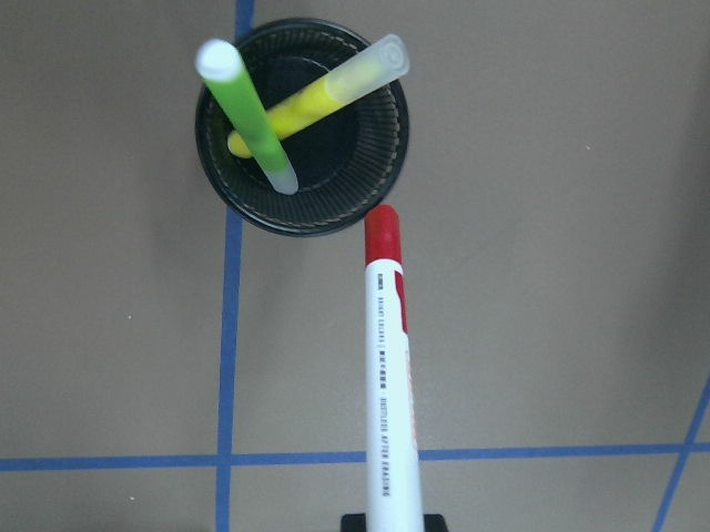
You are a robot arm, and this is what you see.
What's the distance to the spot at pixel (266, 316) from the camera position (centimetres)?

34

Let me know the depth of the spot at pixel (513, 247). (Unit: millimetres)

357

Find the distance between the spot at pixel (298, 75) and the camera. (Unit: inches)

11

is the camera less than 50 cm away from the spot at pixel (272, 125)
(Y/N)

Y.

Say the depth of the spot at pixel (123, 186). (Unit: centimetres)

30

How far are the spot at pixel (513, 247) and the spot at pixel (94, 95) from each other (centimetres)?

28

